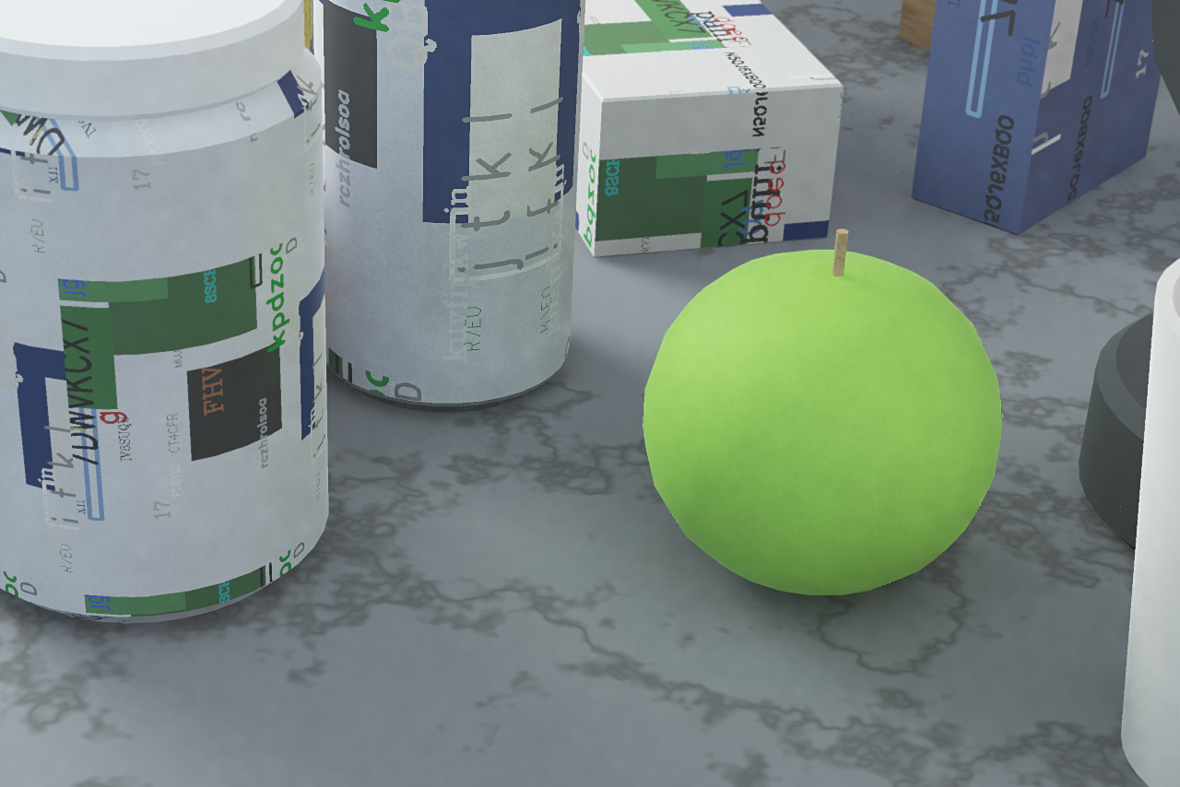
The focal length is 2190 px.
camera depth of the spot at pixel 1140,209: 68.4 centimetres
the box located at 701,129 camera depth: 62.4 centimetres
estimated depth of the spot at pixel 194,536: 45.8 centimetres
